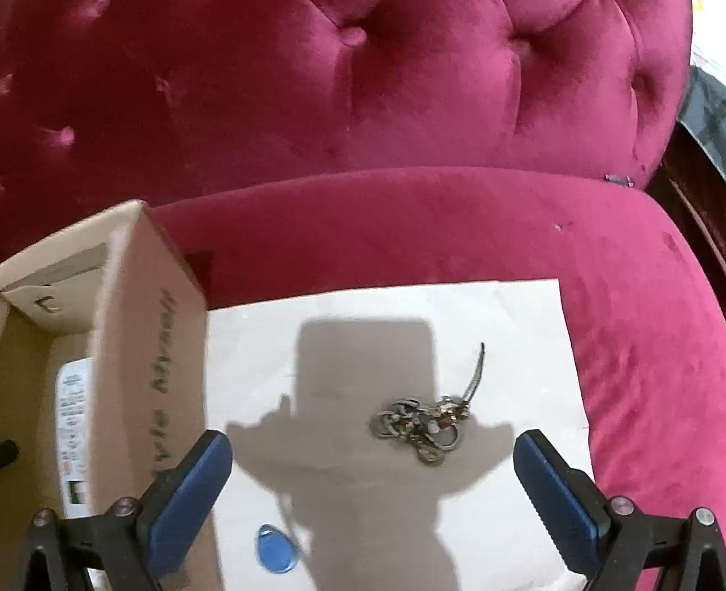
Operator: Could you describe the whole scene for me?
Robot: A white sheet of paper lies on a deep pink, velvety seat with a buttoned back, and a small tangle of metal pieces and a blue teardrop-shaped item rest on the paper. An open cardboard box stands on the left with a white labelled item inside. Two gripper fingers with blue inner pads reach in from the bottom, and a shadow falls across the paper.
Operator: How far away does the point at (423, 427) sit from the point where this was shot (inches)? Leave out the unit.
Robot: 8.0
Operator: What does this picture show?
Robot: It shows a robot gripper above a white paper sheet on a pink tufted sofa, with a small metallic bundle and a blue teardrop-shaped item on the paper and a cardboard box beside it.
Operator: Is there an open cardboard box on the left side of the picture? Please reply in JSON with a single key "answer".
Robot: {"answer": "yes"}
